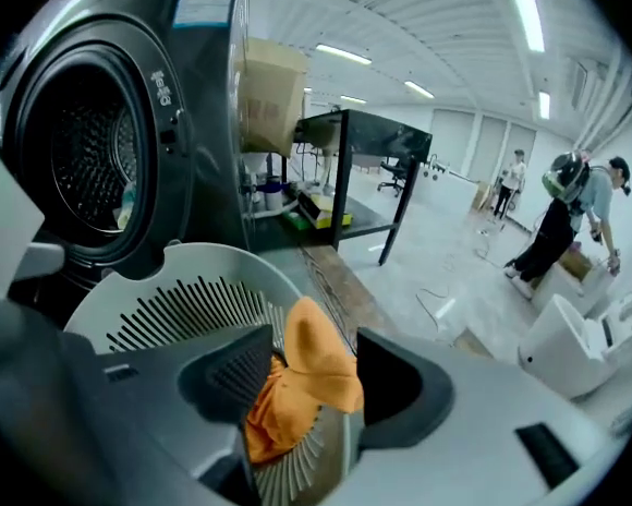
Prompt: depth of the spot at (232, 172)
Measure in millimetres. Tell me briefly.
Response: The depth is 199 mm.

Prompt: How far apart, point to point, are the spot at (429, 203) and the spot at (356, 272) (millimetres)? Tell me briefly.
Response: About 2280 mm apart.

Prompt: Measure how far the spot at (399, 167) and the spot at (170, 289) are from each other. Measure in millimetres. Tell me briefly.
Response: The distance is about 3049 mm.

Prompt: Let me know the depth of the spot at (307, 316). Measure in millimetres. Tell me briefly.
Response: Roughly 121 mm.

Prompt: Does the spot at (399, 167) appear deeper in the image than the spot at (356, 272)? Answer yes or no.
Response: yes

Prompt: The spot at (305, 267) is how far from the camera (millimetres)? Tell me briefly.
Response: Roughly 646 mm.

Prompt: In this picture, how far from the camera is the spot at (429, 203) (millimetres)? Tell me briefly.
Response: 2345 mm from the camera.

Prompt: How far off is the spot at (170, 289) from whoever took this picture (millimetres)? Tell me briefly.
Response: About 227 mm from the camera.

